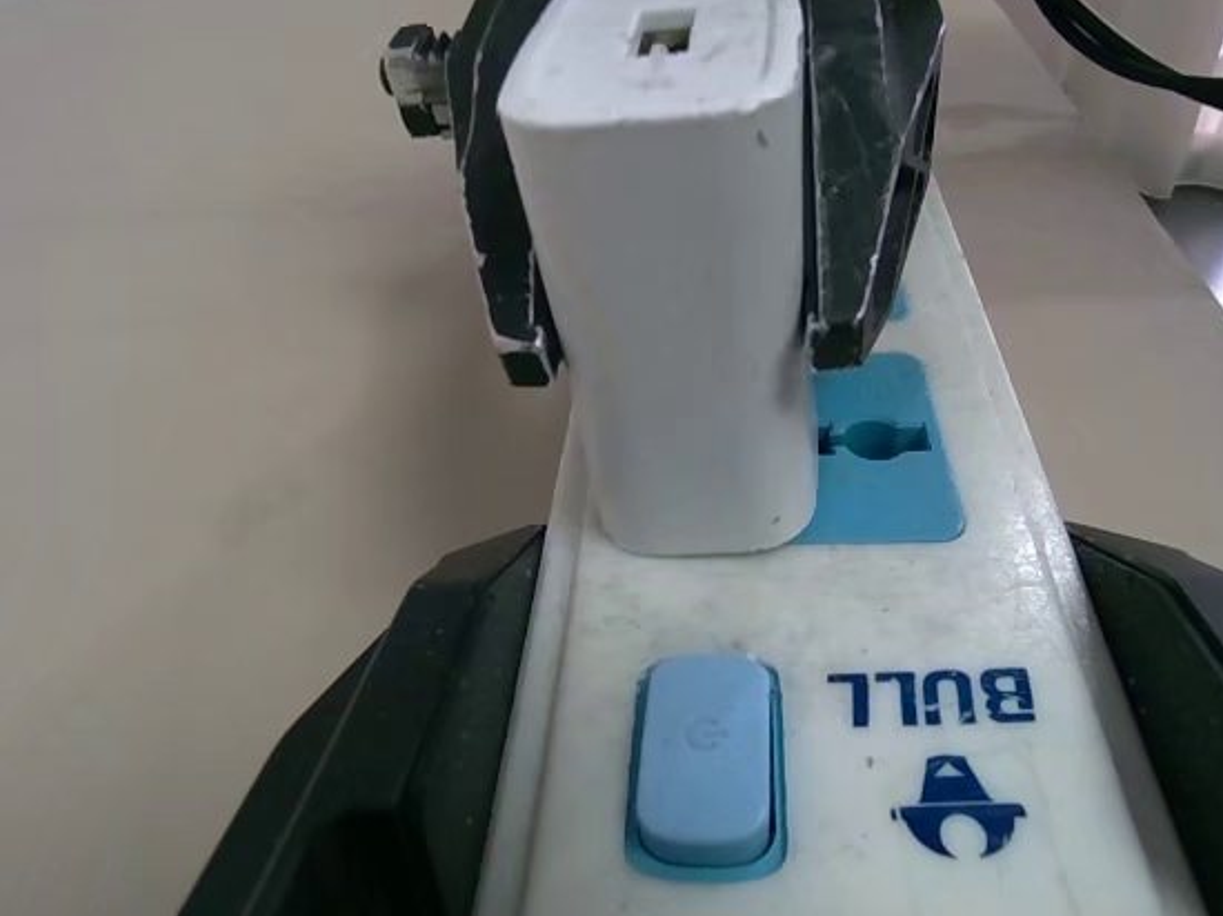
(1) How long is the blue end switch, measured along its longest visible side? Measure in metres. No need to be exact.
Solution: 0.02m
(2) How wide do my fingers need to spread to hold the blue end switch? Measure in metres. No need to be exact.
Solution: 0.01m
(3) how far between the blue end switch and the long white plastic power strip
Measure in metres. No need to be exact.
Solution: 0.03m
